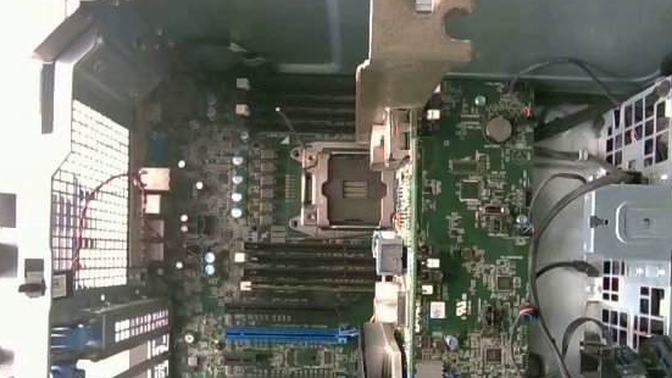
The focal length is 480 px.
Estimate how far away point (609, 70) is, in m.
0.363
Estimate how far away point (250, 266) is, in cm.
37.7
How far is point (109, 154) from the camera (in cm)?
31.7
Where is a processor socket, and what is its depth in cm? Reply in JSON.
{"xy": [345, 196], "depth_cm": 38.1}
